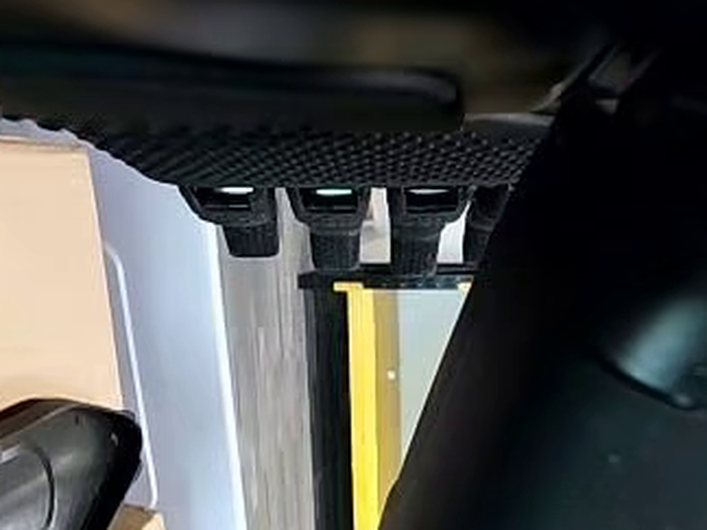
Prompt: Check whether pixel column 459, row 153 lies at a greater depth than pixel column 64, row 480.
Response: no

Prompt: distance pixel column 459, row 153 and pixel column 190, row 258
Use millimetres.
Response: 504

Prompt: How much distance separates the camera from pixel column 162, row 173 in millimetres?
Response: 98

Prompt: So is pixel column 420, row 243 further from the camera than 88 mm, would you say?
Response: yes

